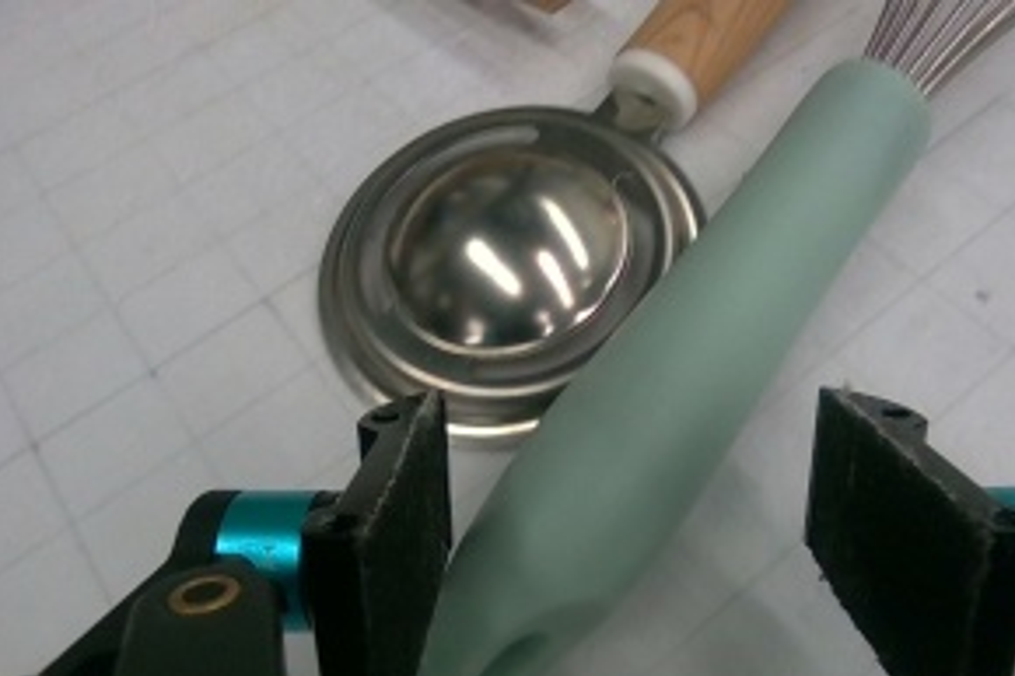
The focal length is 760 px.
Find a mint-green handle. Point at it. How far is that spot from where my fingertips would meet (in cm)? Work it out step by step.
Where the fingertips would meet: pixel (614, 463), depth ≈ 11.2 cm
Mint-green handle: pixel (670, 401), depth ≈ 10.8 cm
Forward = object depth - fingertip depth = 10.8 - 11.2 = -0.4 cm
Right of the fingertips ≈ 0.8 cm
Down from the fingertips ≈ -0.9 cm
Straight-line distance = √(forward² + right² + down²) = √((-0.4)² + 0.8² + (-0.9)²) = 1.3 cm
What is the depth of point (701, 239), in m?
0.124
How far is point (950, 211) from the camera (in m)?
0.144
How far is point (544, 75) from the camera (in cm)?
17.0
